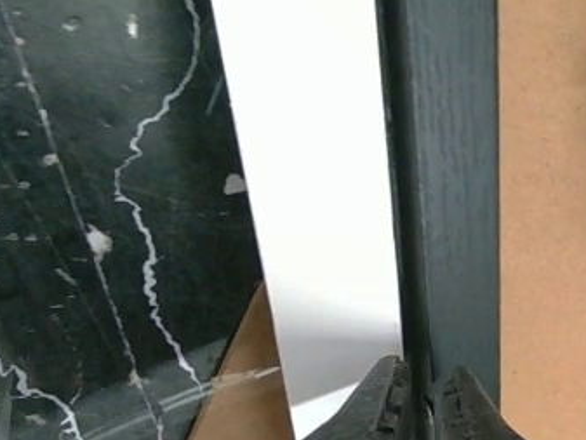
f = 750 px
Q: Does the point at (484, 181) lie farther from the camera than the point at (585, 53)?
A: No
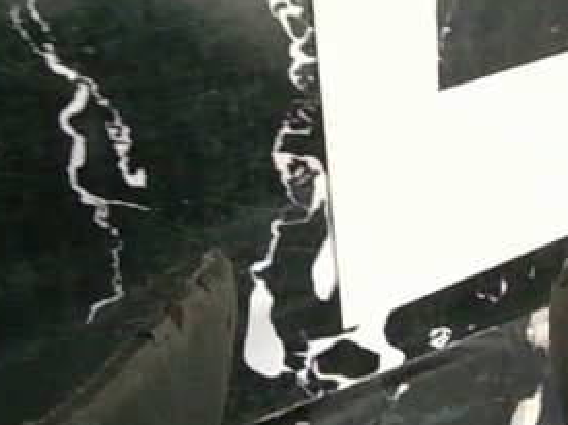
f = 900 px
Q: Does the point at (50, 238) lie farther from the camera than the point at (341, 277)?
A: No
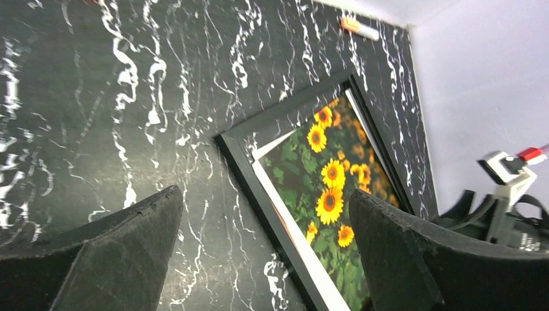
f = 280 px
Q: Does the point at (504, 216) lie farther from the camera than the point at (226, 269)?
A: No
